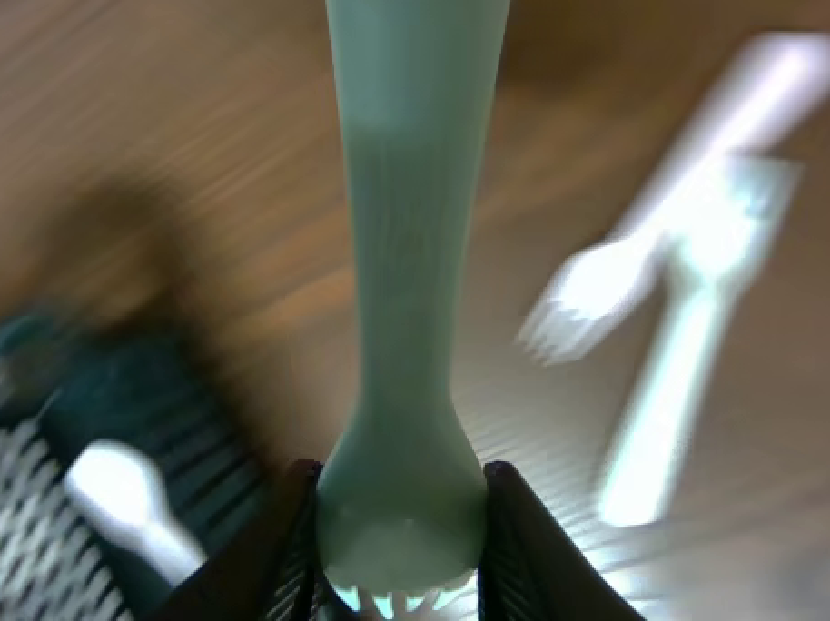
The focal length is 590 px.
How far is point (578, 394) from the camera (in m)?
0.259
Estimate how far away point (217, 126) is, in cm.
29.2
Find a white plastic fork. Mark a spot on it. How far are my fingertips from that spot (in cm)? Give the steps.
Where the fingertips would meet: at (394, 507), depth ≈ 9.5 cm
White plastic fork: at (790, 66), depth ≈ 23.0 cm
Ahead = object depth − fingertip depth = 23.0 − 9.5 = 13.5 cm
Right of the fingertips ≈ 15.6 cm
Down from the fingertips ≈ -12.4 cm
Distance = √(ahead² + right² + down²) = √(13.5² + 15.6² + (-12.4)²) = 24.1 cm
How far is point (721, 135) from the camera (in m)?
0.238
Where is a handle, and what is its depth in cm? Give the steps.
Pixel: (649, 447)
Opposite edges: (624, 524), (703, 287)
Size in the image = √((703 − 624)² + (524 − 287)²) = 250 px
Real size ≈ 10.9 cm
Depth = focal length × real size / size in the image = 590 × 10.9 / 250 = 25.7 cm
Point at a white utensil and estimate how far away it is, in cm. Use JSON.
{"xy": [113, 482], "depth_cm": 30.4}
